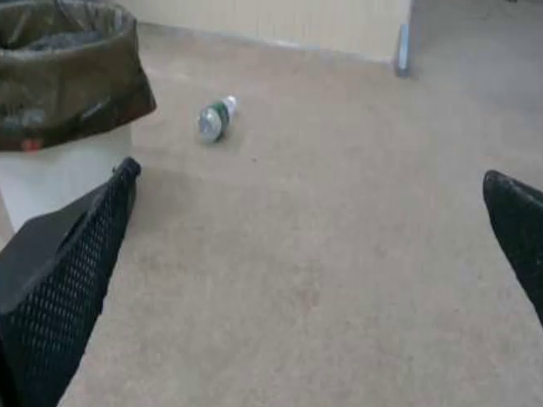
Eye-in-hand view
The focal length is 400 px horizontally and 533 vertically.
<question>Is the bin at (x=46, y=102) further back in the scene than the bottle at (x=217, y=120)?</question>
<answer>No.</answer>
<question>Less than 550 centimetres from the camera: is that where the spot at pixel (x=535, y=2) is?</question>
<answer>Yes.</answer>
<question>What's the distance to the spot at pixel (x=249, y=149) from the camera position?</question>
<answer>~91.9 centimetres.</answer>
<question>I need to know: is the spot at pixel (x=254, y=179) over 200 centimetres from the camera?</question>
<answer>No.</answer>
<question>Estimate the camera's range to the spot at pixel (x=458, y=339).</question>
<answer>~55.3 centimetres.</answer>
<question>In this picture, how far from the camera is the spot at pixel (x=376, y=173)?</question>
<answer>~87.4 centimetres.</answer>
